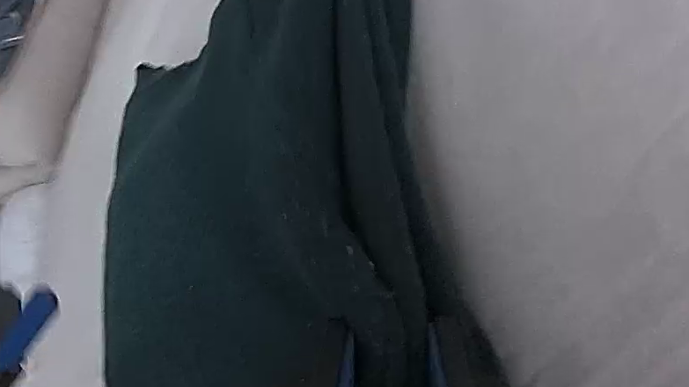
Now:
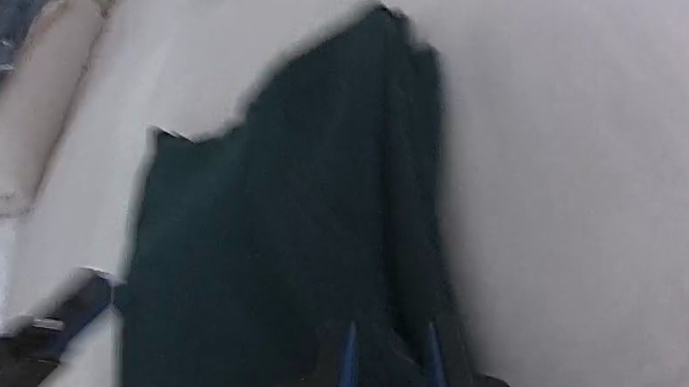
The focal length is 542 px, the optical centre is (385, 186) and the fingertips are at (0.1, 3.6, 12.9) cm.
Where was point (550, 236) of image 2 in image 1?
[527, 104]
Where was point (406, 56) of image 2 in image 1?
out of view
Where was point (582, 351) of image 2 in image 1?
[568, 240]
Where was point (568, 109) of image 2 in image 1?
out of view
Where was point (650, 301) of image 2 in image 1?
[646, 170]
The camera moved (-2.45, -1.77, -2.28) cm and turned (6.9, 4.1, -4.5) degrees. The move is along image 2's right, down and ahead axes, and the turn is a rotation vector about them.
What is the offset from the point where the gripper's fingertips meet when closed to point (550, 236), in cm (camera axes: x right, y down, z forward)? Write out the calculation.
In image 1: (527, 104)
Lens distortion: small
Without the rotation = (527, 104) rotated by (-6.9, -4.1, 4.5) degrees = (488, 180)
Parallax in x = 488 − 550 = -62 px
Pixels from centre = 488 − 385 = 103 px
Depth = (focal length × move right − pixels from centre × move ahead) ÷ parallax = (542 × (-2.45) − 103 × (-2.28)) ÷ (-62) = (-1327.9 − (-234.84)) ÷ (-62) = -1093.06 ÷ (-62) = 17.6 cm
Right of the camera ≈ 5.6 cm
Down from the camera ≈ 1.7 cm
Offset = (right, down, depth) − fingertips = (5.6, 1.7, 17.6) − (0.1, 3.6, 12.9) = (5.5, -1.9, 4.7) cm
Would the fingertips close on that exact spot? no
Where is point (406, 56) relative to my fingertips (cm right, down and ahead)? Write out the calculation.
In image 1: out of view, so can't triangulate
Estimated depth ≈ 23.7 cm
Right of the camera = (x − centre x) × depth ÷ focal length = (406 − 385) × 23.7 ÷ 542 = 0.9 cm
Down from the camera = (y − centre y) × depth ÷ focal length = (56 − 186) × 23.7 ÷ 542 = -5.7 cm
Offset = (right, down, depth) − fingertips = (0.9, -5.7, 23.7) − (0.1, 3.6, 12.9) = (0.8, -9.3, 10.8) cm
Would the fingertips close on that exact spot? no
